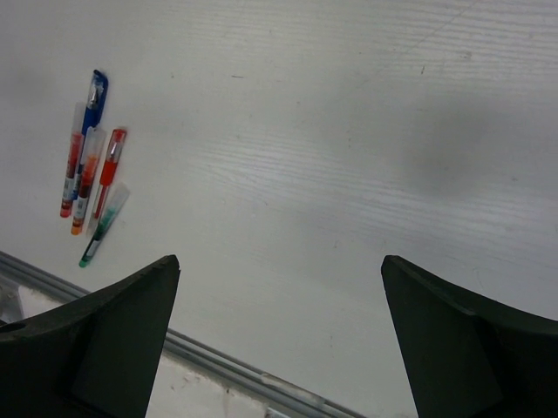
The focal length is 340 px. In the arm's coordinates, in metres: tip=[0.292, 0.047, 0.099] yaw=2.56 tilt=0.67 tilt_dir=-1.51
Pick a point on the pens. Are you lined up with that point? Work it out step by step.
Pens: at (92, 165)
Where the gripper would land if it went straight down: (347, 199)
Offset right in the image ~ -0.258 m
Offset up in the image ~ 0.006 m
Image right, in the arm's axes = (cos(yaw), sin(yaw)) = (cos(2.56), sin(2.56)) = (-0.836, 0.549)
Image up, in the arm's axes = (-sin(yaw), cos(yaw)) = (-0.549, -0.836)
Move = offset right * image right + offset up * image up = -0.258 * (-0.836, 0.549) + 0.006 * (-0.549, -0.836) = (0.212, -0.147) m
Goal = tip + move = (0.292, 0.047) + (0.212, -0.147) = (0.504, -0.100) m
Distance to move = sqrt(0.212**2 + (-0.147)**2) = 0.258 m
Lined up (within 0.02 m)? 0.258 >= 0.02, so no
